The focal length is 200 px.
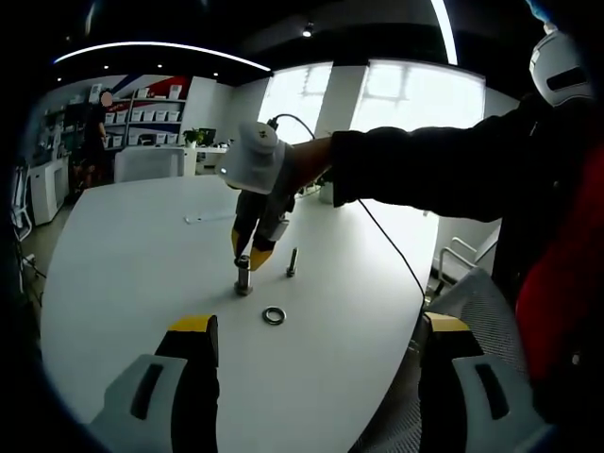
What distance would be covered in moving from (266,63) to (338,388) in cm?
540.0

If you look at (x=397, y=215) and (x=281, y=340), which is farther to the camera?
(x=397, y=215)

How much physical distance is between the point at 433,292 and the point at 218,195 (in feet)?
5.99

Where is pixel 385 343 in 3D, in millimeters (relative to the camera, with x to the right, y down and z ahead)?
(120, 187, 283)

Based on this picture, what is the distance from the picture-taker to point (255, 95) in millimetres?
3933

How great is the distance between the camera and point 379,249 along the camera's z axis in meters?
0.65

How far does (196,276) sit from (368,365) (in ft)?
1.06

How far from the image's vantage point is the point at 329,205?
1024mm

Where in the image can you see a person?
[93, 133]

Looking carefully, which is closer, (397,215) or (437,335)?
(437,335)

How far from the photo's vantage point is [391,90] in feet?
7.32

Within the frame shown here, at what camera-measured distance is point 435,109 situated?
1.93m

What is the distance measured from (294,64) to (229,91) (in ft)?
7.25

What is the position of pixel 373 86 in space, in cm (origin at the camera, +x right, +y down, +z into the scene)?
(90.4, -222.1, 237.3)

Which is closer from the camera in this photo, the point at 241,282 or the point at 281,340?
the point at 281,340

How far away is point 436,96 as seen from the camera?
1.86 metres

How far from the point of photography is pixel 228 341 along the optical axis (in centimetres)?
22.1

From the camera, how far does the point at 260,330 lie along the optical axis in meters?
0.26
